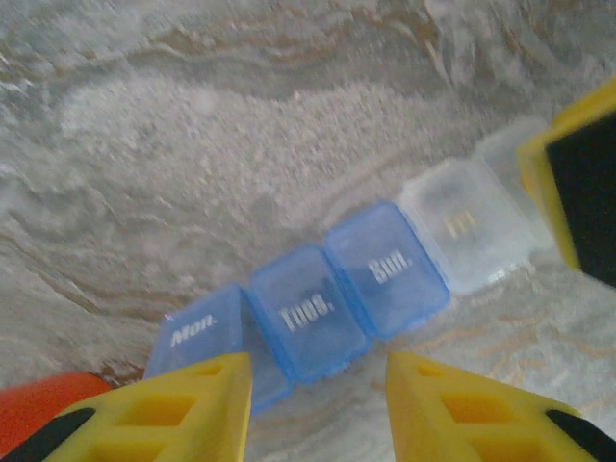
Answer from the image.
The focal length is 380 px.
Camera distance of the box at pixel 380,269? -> 12.1 centimeters.
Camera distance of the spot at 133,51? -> 16.8 centimeters.
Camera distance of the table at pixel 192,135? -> 15.8 centimeters.
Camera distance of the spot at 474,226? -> 14.3 centimeters.
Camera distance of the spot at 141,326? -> 14.6 centimeters.
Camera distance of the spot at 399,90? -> 15.4 centimeters.
